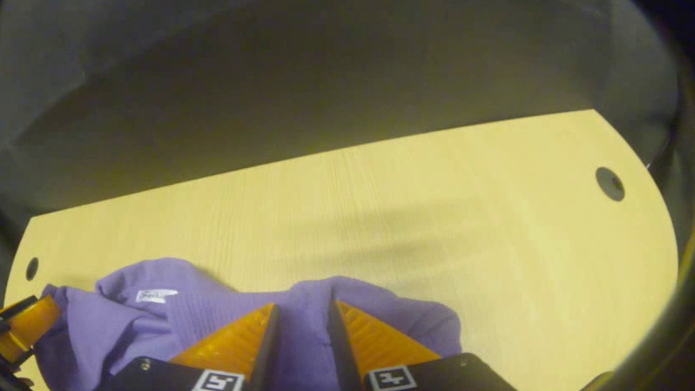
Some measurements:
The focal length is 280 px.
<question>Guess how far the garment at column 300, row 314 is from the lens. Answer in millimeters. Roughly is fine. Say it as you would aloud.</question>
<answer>one hundred fifty-three millimetres</answer>
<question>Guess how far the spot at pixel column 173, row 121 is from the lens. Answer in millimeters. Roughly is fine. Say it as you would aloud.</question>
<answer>two hundred twenty-eight millimetres</answer>
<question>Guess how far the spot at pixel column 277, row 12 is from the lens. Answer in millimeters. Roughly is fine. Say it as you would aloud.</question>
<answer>one hundred fifty-nine millimetres</answer>
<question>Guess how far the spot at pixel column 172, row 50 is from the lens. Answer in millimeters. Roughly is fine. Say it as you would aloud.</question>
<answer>one hundred sixty-two millimetres</answer>
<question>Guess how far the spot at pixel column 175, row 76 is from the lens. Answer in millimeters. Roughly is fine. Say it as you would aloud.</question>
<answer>one hundred eighty-six millimetres</answer>
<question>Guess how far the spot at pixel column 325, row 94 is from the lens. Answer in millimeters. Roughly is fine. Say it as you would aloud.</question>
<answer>two hundred forty millimetres</answer>
